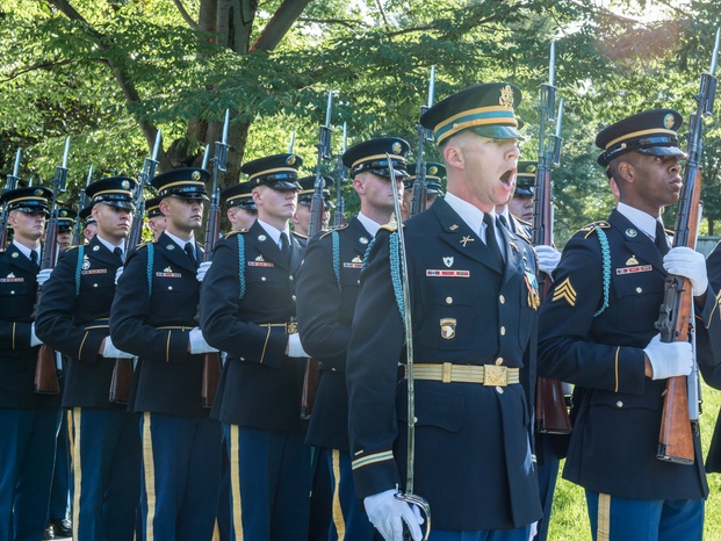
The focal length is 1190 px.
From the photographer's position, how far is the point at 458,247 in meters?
3.85

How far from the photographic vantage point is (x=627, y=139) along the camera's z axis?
472 cm

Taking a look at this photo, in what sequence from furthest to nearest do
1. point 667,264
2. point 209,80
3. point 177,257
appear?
point 209,80 > point 177,257 > point 667,264

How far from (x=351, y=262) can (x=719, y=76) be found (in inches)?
361

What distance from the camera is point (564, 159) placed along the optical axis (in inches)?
1172

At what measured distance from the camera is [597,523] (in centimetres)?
455

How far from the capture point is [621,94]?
1401 centimetres

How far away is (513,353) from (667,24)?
10.0 meters

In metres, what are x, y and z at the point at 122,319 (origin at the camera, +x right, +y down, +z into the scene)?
(-1.27, 0.26, 6.46)

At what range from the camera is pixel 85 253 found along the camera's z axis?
23.7 feet

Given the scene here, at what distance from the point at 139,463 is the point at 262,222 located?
5.55 ft

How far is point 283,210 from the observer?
252 inches

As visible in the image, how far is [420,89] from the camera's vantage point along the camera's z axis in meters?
11.8

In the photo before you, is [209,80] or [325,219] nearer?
[325,219]

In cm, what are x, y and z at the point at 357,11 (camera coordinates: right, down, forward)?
(-5, -384, 1761)

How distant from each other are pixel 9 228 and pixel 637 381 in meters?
6.83

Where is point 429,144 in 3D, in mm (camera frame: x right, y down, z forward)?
(659, -1212, 11443)

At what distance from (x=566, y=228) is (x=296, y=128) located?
2182 cm

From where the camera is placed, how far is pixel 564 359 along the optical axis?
174 inches

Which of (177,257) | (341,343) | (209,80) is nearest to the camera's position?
(341,343)

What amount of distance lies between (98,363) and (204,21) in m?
8.05

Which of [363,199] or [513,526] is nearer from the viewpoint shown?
[513,526]
